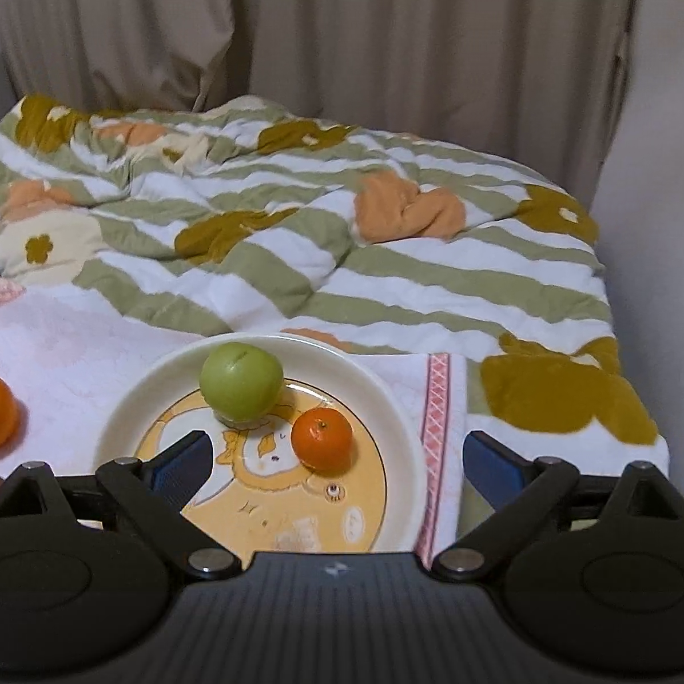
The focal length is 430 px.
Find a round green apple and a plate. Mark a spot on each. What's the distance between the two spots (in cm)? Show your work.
Round green apple: pixel (241, 382), depth ≈ 24.9 cm
Plate: pixel (260, 501), depth ≈ 24.0 cm
Offset in the image plane ≈ 7.2 cm
Depth offset = 24.9 − 24.0 = 0.9 cm
Straight-line distance = √(offset in the image plane² + depth offset²) = √(7.2² + 0.9²) = 7.3 cm
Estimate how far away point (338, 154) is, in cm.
94.9
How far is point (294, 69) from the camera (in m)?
1.117
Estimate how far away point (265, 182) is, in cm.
83.9
